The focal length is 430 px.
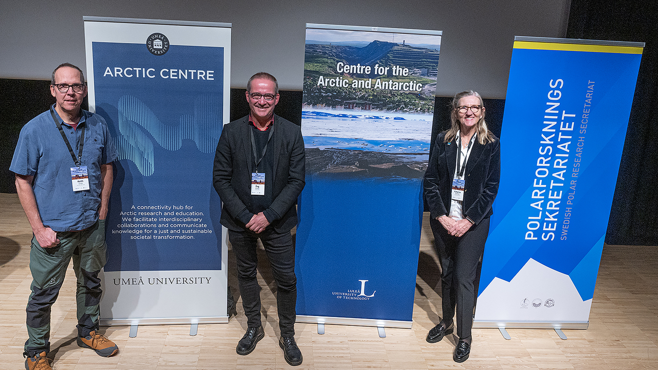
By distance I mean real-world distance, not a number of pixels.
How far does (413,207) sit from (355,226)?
40 centimetres

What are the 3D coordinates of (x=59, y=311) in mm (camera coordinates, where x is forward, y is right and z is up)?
(3109, -1938, -911)

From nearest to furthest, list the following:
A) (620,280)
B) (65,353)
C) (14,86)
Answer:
(65,353) → (620,280) → (14,86)

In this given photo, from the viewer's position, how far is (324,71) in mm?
2629

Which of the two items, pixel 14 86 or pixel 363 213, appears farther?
pixel 14 86

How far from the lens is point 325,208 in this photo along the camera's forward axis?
9.39ft

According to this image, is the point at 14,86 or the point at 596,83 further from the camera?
the point at 14,86

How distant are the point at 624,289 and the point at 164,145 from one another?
4.05 meters

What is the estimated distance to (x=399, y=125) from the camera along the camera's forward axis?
107 inches

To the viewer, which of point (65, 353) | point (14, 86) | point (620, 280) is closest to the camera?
point (65, 353)

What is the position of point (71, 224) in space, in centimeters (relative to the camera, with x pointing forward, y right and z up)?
(234, -139, -22)

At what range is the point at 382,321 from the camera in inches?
122

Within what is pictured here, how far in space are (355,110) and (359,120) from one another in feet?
0.21

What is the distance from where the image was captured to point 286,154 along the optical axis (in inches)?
98.1

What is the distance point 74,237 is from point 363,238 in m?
1.72

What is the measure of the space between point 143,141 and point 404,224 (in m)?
1.76

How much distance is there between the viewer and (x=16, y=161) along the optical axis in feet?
7.23

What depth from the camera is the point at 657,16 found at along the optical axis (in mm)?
4328

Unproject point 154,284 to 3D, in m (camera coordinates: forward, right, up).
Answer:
(2.92, -1.18, -0.67)

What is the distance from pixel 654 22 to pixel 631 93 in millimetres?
2313

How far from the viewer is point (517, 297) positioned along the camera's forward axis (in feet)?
10.1

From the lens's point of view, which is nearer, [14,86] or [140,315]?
[140,315]

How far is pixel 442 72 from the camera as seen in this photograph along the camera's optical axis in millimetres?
4848
